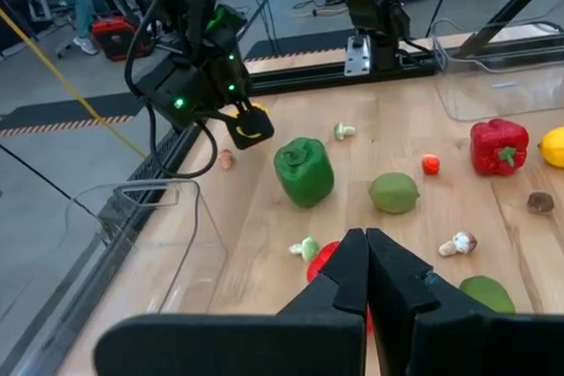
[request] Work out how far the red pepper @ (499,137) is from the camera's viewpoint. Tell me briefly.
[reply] Estimated at 419 mm.
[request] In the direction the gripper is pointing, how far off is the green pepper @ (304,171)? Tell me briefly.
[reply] Around 307 mm forward.
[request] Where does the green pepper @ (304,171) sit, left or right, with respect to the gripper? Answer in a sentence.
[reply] That's left.
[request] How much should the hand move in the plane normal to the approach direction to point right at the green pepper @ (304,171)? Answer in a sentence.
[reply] Move the gripper 48 mm left and 65 mm down.
